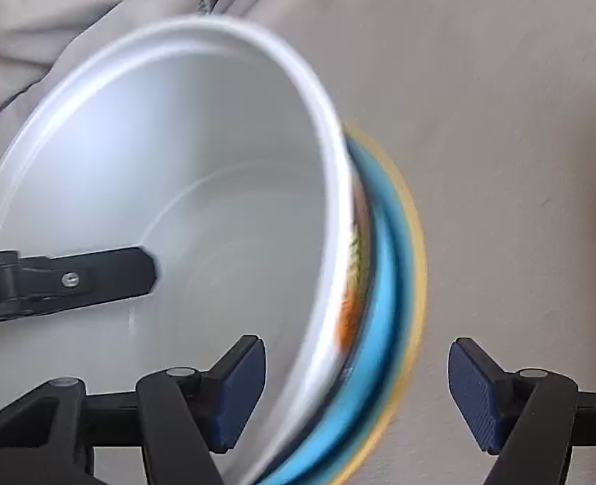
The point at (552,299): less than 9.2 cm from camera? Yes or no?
No
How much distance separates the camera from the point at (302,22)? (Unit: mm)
I'd estimate 343 mm.
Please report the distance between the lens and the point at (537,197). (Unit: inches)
The depth is 7.7 in.
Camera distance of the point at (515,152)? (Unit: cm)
Around 21.0 cm.
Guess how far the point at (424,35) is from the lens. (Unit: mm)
It's roughly 273 mm from the lens.
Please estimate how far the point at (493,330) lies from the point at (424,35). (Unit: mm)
Approximately 172 mm.
